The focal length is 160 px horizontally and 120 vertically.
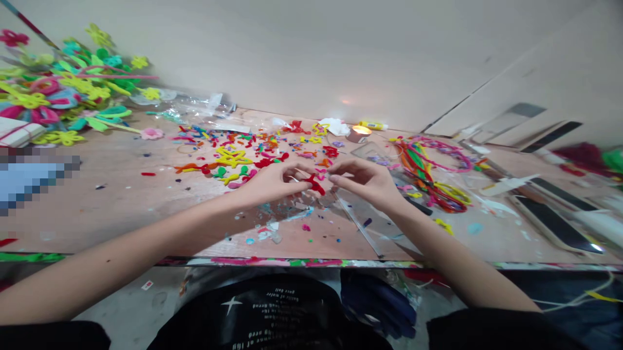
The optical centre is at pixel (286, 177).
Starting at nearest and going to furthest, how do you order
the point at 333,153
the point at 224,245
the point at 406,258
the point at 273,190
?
the point at 273,190 → the point at 224,245 → the point at 406,258 → the point at 333,153

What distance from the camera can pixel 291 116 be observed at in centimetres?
59.4

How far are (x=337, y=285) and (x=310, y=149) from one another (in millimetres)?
513

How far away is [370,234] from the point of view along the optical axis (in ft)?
0.878

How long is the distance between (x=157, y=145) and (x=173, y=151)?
0.149 feet

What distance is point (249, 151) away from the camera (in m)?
0.379

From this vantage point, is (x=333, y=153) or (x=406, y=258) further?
(x=333, y=153)

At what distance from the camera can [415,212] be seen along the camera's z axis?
0.655ft

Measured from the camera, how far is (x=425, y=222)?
0.197m

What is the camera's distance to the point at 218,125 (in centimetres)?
42.7

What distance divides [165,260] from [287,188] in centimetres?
20.2

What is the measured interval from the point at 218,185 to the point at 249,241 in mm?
144

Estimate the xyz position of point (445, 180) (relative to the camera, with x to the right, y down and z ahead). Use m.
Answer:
(0.424, 0.012, 0.415)

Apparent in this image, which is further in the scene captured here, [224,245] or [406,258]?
[406,258]

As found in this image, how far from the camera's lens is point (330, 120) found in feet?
1.749

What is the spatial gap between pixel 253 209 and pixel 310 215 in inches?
3.94

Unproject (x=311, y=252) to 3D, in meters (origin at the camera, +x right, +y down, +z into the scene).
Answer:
(0.036, 0.149, 0.232)

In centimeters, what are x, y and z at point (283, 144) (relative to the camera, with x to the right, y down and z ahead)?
(-1.0, -11.7, 42.1)

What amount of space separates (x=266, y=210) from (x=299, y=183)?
0.102 meters

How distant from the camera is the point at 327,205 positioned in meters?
0.298

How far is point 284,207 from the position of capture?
0.278 m

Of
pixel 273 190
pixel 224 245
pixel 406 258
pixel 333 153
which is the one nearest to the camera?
pixel 273 190

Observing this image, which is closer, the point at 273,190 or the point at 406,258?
the point at 273,190
